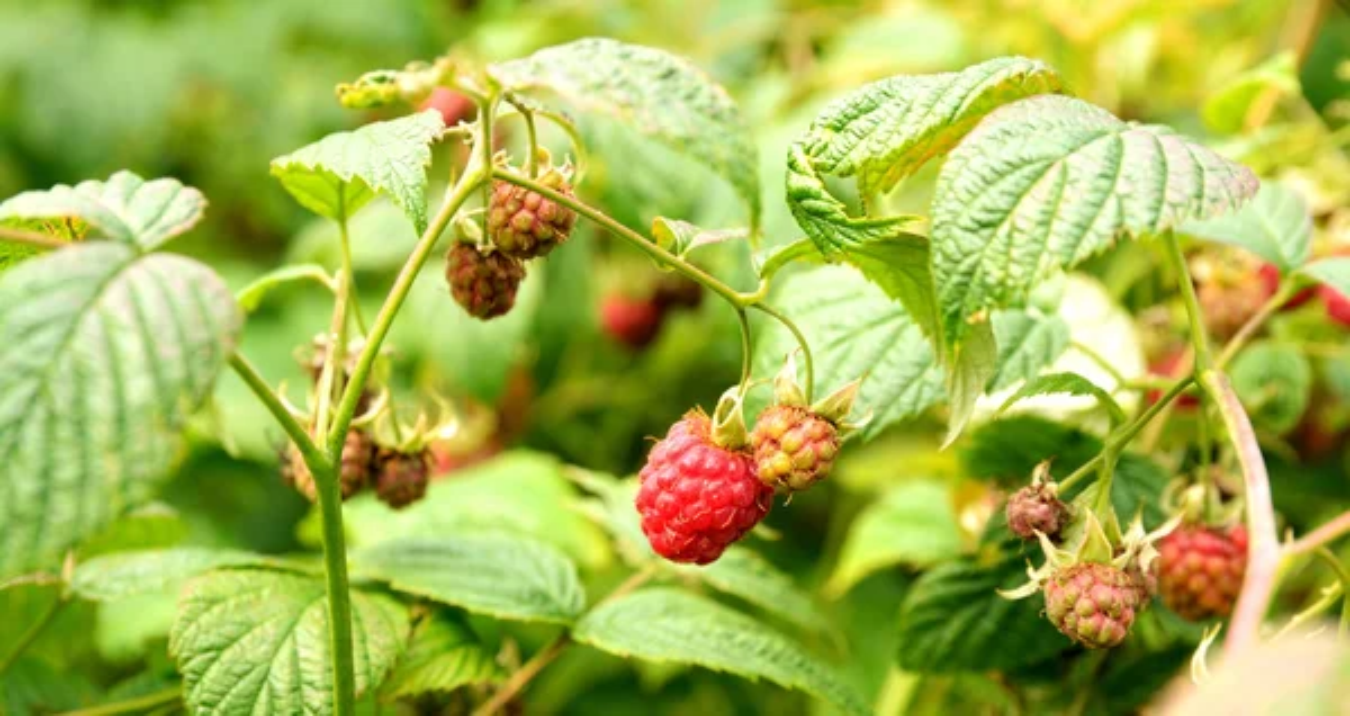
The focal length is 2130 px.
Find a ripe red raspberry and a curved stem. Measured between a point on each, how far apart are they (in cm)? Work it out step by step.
Ripe red raspberry: pixel (698, 494), depth ~ 30.6 cm
Curved stem: pixel (799, 343), depth ~ 31.4 cm
Gap in the image plane ~ 2.6 cm
Depth gap = 31.4 - 30.6 = 0.8 cm
Total distance = sqrt(gap in the image plane**2 + depth gap**2) = sqrt(2.6**2 + 0.8**2) = 2.7 cm
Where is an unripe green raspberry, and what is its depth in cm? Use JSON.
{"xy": [529, 217], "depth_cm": 30.6}
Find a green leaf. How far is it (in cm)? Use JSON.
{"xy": [1060, 199], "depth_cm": 27.9}
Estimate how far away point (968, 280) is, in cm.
27.3
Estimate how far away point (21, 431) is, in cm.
25.1
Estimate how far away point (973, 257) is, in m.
0.27
